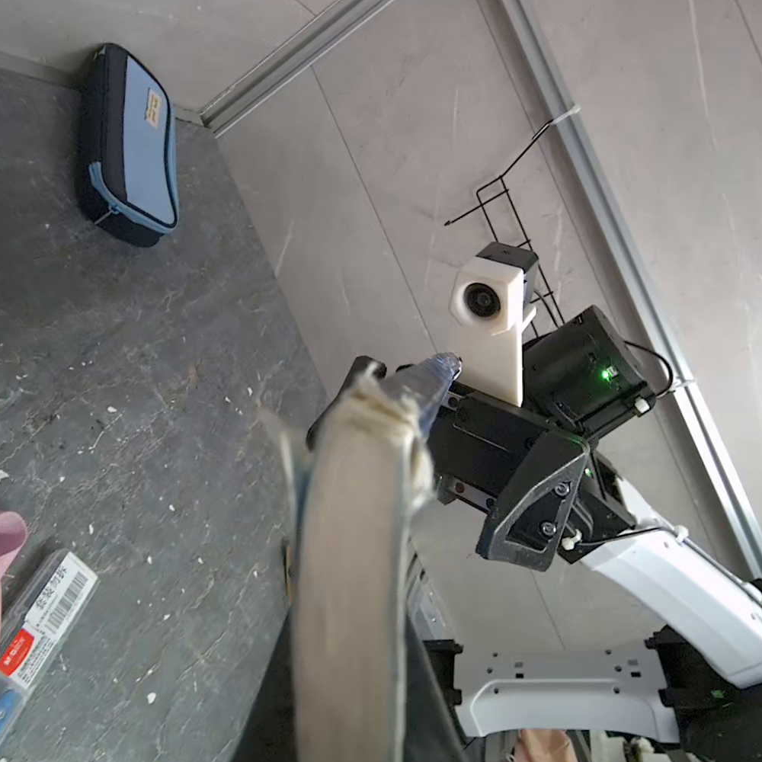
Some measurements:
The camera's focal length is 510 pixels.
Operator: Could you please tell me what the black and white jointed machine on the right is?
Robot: A robot arm.
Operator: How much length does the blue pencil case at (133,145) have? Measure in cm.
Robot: 23.5 centimetres
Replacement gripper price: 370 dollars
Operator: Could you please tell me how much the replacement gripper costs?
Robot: The replacement gripper costs 370 dollars.
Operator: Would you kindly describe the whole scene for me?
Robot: A black and white robot arm reaches in from the right, in front of pale grey panels with metal strips. A blurry, pale, upright object stands very close to the camera. On the dark grey surface to the left are a blue and black zipped case, a clear container with a barcode label, and part of something pink.
